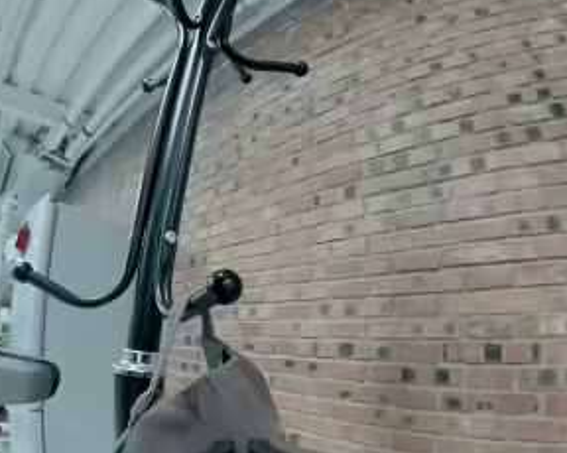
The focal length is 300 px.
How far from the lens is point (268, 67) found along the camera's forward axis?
387mm

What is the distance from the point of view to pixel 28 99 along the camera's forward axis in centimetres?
198.9

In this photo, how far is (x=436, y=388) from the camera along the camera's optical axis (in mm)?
643

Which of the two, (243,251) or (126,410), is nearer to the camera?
(126,410)

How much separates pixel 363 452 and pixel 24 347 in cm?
131.7

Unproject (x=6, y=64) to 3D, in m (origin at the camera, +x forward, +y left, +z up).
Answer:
(1.676, 2.046, 1.403)

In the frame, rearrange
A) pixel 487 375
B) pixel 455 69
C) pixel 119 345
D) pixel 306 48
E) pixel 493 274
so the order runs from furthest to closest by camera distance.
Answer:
1. pixel 306 48
2. pixel 119 345
3. pixel 455 69
4. pixel 493 274
5. pixel 487 375

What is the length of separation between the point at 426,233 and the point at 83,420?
143.1 cm

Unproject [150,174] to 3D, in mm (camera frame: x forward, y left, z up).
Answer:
(290, 134, 57)

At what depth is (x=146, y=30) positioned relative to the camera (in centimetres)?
152.2

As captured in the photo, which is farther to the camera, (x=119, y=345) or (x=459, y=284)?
(x=119, y=345)

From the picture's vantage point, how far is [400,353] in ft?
2.368

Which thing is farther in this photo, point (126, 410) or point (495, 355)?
point (495, 355)

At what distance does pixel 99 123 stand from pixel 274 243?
1907 mm

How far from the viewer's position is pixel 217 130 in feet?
4.725

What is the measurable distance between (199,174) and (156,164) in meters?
1.186

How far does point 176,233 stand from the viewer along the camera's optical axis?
0.269 meters

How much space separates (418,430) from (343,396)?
0.739ft

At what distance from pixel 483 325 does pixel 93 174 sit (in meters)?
2.999

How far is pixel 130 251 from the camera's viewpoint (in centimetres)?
26.4

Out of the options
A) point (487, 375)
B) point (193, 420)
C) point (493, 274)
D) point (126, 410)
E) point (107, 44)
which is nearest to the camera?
point (193, 420)

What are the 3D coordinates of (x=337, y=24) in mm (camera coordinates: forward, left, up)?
(1181, -238, 843)

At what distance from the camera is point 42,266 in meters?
0.931
